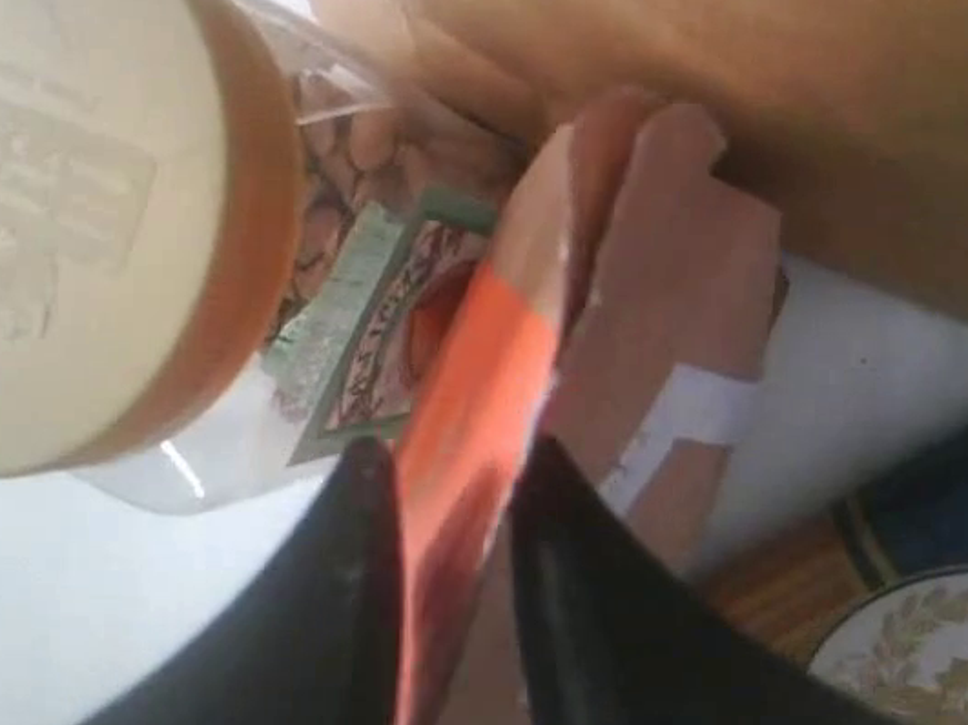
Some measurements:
**how much distance between gripper fingers and the yellow lid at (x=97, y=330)
I need it in centimetres. Tell me briefly.**
5.4 cm.

